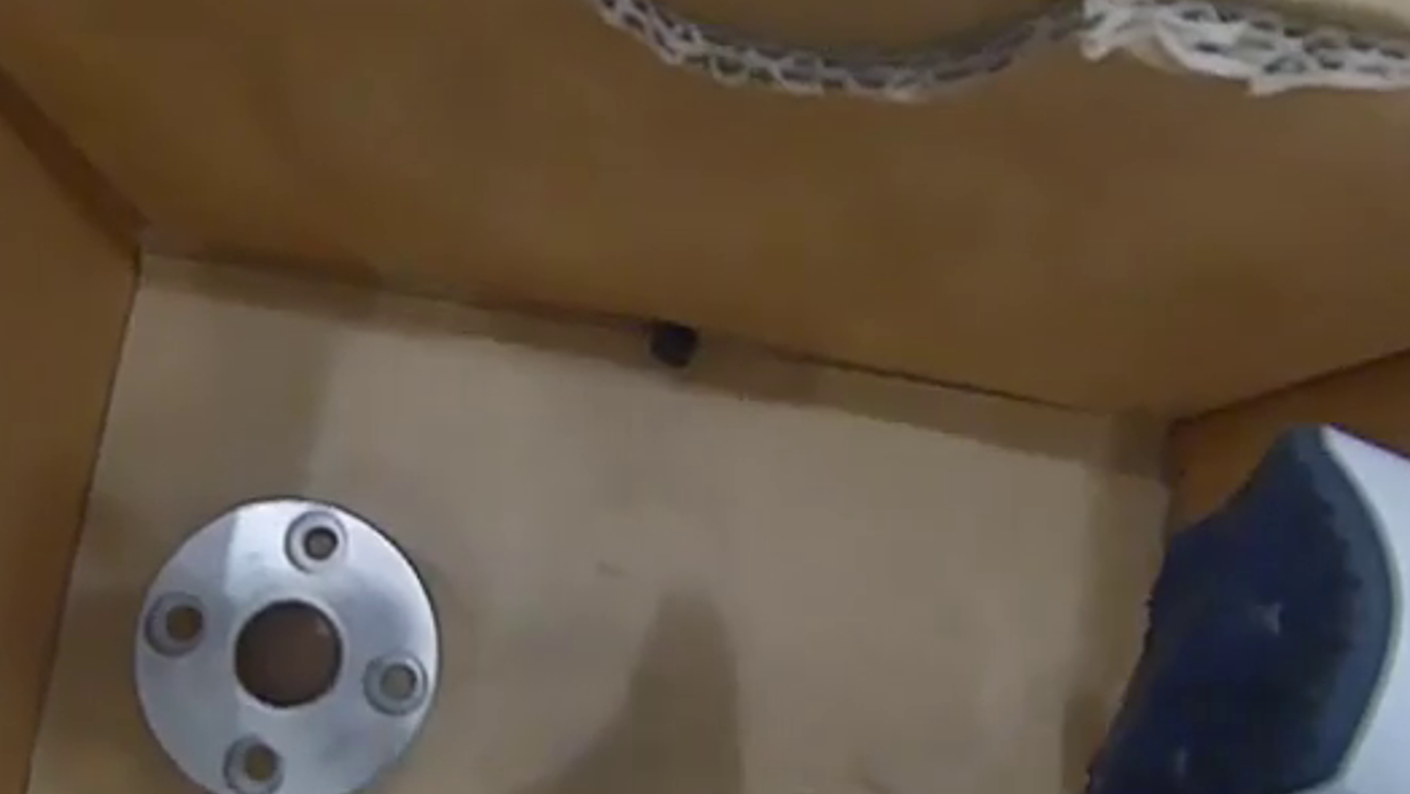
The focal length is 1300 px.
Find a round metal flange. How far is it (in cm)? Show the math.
Location: (283, 639)
Endpoints: (135, 655), (437, 655)
Size in pixels = 437 − 135 = 302 px
Actual size ≈ 5.6 cm
Depth = focal length × actual size ÷ size in pixels = 1300 × 5.6 ÷ 302 = 24.1 cm
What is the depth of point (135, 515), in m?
0.257
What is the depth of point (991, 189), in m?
0.164
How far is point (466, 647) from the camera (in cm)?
25.7
